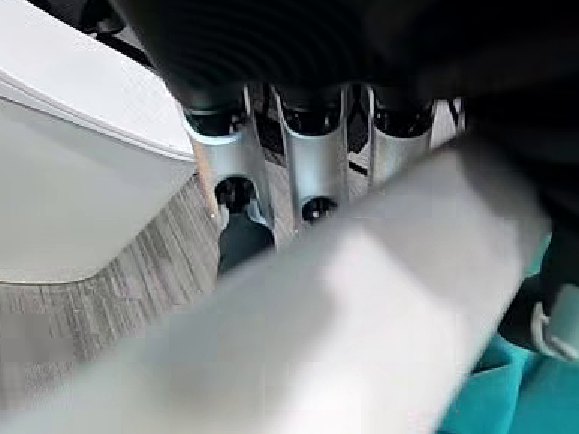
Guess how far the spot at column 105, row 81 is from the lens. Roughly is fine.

0.71 metres.

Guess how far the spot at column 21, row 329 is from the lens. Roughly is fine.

0.79 metres.

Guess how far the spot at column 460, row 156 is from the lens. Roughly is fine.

0.07 metres.

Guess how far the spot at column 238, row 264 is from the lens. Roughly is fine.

0.12 metres.

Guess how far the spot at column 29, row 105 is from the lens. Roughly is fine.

0.63 metres.

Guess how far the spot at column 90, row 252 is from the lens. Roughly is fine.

0.86 metres.

